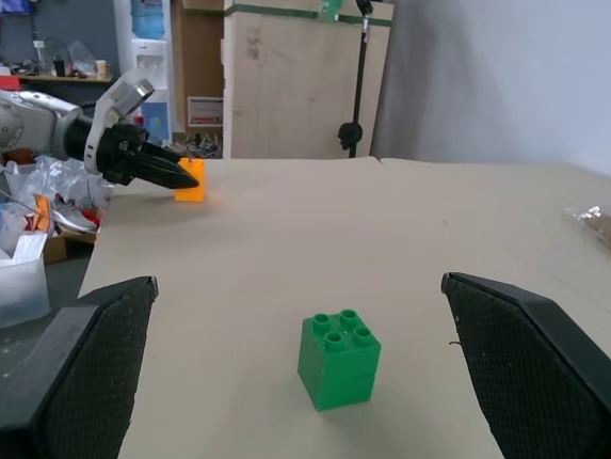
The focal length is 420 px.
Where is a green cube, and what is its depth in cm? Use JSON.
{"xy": [339, 360], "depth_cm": 20.7}
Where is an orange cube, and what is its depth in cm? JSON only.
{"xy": [196, 169], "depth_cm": 47.1}
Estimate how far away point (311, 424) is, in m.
0.220
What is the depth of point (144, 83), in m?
0.434
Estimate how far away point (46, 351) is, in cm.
6.4
